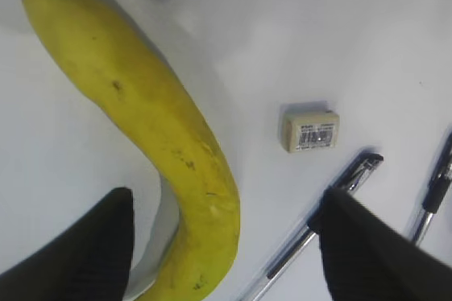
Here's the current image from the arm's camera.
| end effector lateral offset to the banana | 1.9 inches to the left |
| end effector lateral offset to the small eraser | 1.8 inches to the right |
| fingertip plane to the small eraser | 4.2 inches |
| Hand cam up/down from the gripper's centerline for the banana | up |
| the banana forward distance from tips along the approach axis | 1.9 inches |
